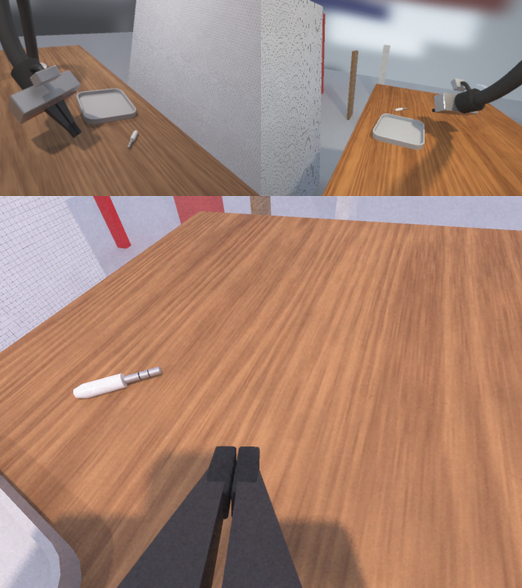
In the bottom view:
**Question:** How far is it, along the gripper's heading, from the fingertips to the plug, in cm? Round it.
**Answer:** Roughly 9 cm ahead of the tips.

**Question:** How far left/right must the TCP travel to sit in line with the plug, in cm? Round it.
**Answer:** Probably 10 cm to the left.

